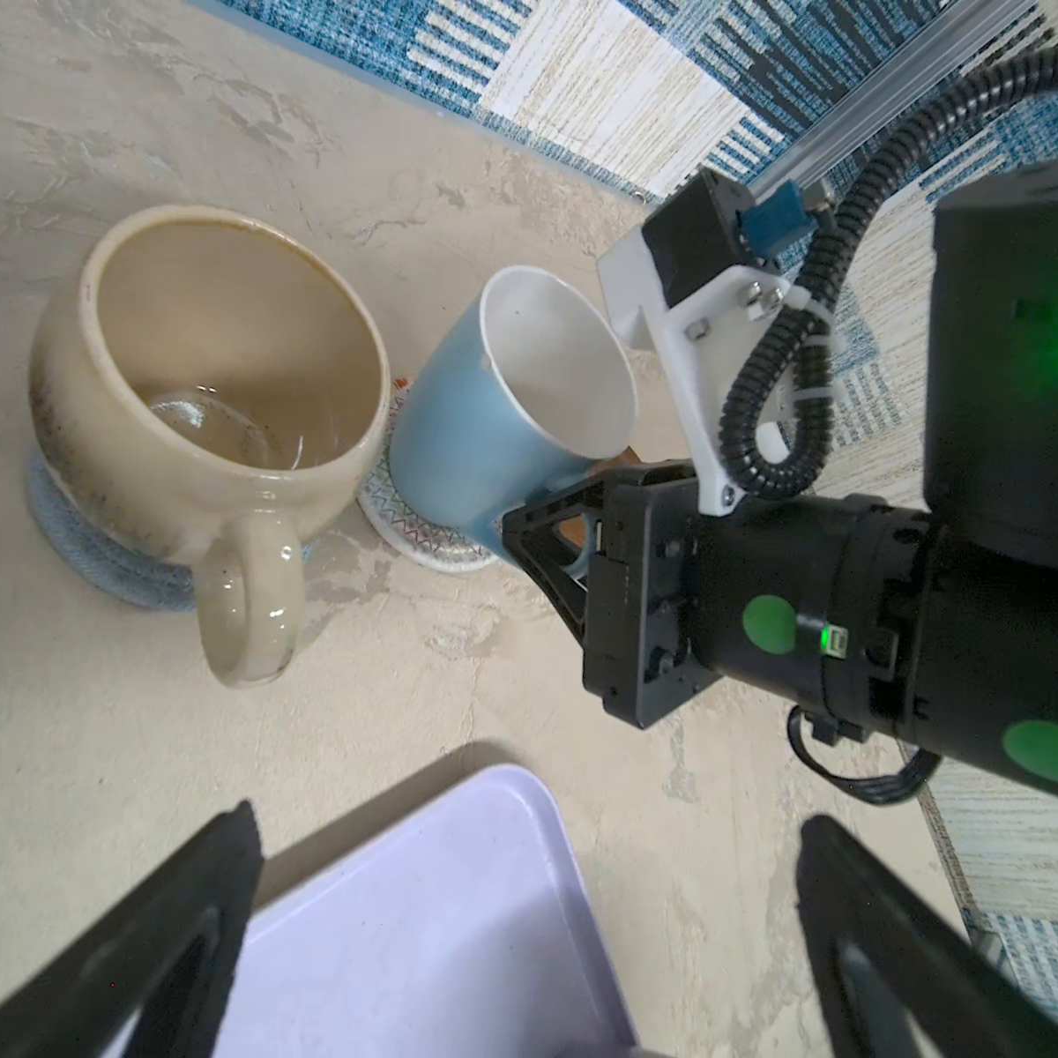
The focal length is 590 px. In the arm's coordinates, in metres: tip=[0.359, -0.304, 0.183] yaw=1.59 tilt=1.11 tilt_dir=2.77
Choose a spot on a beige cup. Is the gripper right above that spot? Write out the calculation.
Beige cup: pixel (209, 361)
Where the gripper would land: (233, 865)
Offset right in the image: about -0.055 m
Offset up in the image: about 0.156 m
Image right, in the arm's axes = (cos(yaw), sin(yaw)) = (cos(1.59), sin(1.59)) = (-0.019, 1.000)
Image up, in the arm's axes = (-sin(yaw), cos(yaw)) = (-1.000, -0.019)
Move = offset right * image right + offset up * image up = -0.055 * (-0.019, 1.000) + 0.156 * (-1.000, -0.019) = (-0.155, -0.058) m
New position = tip + move = (0.359, -0.304) + (-0.155, -0.058) = (0.204, -0.362) m
Length of the move = sqrt((-0.155)^2 + (-0.058)^2) = 0.165 m
Lined up (within 0.02 m)? 0.165 >= 0.02, so no
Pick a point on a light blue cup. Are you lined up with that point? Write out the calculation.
Light blue cup: pixel (509, 413)
Where the gripper would land: (233, 865)
Offset right in the image: about 0.035 m
Offset up in the image: about 0.132 m
Image right, in the arm's axes = (cos(yaw), sin(yaw)) = (cos(1.59), sin(1.59)) = (-0.019, 1.000)
Image up, in the arm's axes = (-sin(yaw), cos(yaw)) = (-1.000, -0.019)
Move = offset right * image right + offset up * image up = 0.035 * (-0.019, 1.000) + 0.132 * (-1.000, -0.019) = (-0.133, 0.032) m
New position = tip + move = (0.359, -0.304) + (-0.133, 0.032) = (0.226, -0.272) m
Length of the move = sqrt((-0.133)^2 + 0.032^2) = 0.137 m
Lined up (within 0.02 m)? 0.137 >= 0.02, so no
